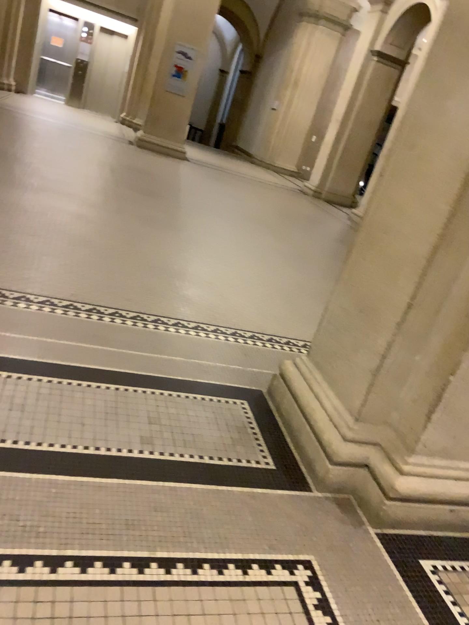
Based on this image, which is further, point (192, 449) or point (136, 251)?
point (136, 251)

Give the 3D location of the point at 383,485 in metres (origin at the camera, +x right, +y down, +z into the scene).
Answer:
(0.57, 0.68, 1.97)

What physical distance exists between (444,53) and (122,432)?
1849mm

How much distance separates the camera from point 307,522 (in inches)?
73.0

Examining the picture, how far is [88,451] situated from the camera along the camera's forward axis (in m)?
1.86

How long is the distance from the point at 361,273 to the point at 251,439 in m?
0.85

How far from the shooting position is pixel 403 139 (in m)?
2.01

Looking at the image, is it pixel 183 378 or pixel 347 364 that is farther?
pixel 183 378

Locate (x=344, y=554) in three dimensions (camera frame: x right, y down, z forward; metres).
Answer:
(0.37, 0.84, 1.76)

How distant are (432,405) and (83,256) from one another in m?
2.68

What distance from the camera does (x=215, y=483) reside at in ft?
6.25

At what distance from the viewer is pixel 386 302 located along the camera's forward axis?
1968mm

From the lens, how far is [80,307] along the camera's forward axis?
2.95 m

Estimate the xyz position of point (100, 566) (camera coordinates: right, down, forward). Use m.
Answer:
(-0.37, 0.72, 1.44)

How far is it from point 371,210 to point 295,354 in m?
0.89

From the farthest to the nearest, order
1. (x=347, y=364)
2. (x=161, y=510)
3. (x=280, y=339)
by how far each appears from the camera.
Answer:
(x=280, y=339)
(x=347, y=364)
(x=161, y=510)

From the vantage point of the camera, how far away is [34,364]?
229cm

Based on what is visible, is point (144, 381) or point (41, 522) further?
point (144, 381)

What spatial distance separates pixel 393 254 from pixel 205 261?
2653 millimetres

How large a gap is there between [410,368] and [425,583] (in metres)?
0.73

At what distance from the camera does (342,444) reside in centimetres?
207

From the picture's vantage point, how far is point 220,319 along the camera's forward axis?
133 inches

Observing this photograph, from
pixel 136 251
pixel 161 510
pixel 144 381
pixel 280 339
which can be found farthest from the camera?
pixel 136 251
